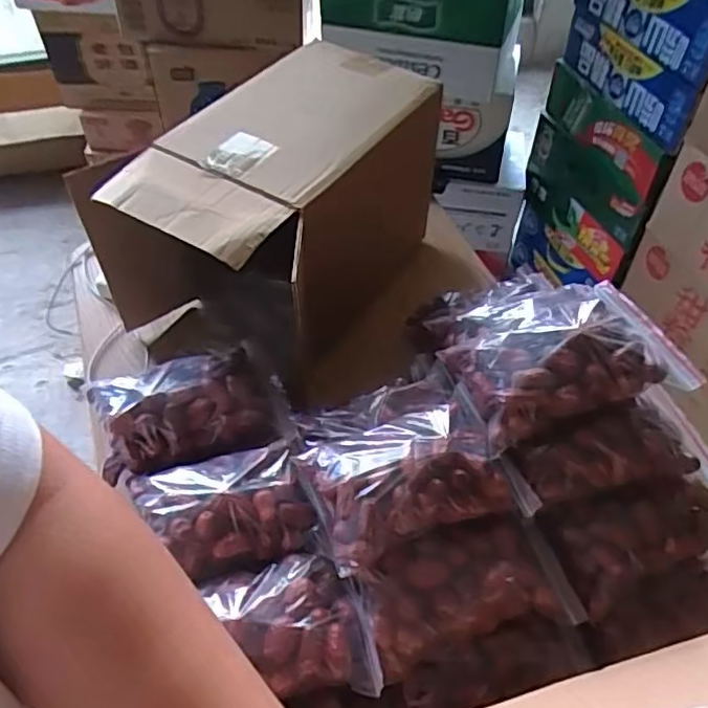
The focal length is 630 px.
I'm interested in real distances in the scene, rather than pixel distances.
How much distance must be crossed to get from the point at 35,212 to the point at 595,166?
5.696ft

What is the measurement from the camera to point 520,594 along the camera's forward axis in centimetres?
49.0

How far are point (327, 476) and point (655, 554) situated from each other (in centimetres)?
28.1

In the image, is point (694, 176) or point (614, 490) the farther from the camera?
point (694, 176)

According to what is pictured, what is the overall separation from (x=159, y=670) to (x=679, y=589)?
471 mm

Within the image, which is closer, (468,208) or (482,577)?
(482,577)

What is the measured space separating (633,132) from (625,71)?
0.397 feet

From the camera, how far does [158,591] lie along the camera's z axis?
278 mm

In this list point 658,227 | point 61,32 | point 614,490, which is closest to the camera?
point 614,490

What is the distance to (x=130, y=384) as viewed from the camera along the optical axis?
0.603 meters

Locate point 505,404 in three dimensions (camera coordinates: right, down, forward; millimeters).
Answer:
(125, 42, 522)

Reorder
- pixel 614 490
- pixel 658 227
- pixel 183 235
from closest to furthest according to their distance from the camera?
pixel 614 490, pixel 183 235, pixel 658 227

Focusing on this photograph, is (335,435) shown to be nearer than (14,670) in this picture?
No

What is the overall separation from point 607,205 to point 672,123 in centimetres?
25.8

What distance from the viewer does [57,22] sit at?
1.878m

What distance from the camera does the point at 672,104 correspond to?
1.204 meters

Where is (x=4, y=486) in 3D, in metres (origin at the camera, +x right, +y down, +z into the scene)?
(-0.145, 0.055, 0.263)

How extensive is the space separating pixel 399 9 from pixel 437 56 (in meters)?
0.128

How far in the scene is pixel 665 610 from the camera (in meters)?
0.542

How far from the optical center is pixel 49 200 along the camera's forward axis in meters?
2.113

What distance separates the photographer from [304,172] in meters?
0.647

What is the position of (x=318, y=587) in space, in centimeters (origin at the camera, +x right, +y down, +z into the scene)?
(-2.8, 18.3, 49.8)

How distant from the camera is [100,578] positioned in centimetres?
26.8
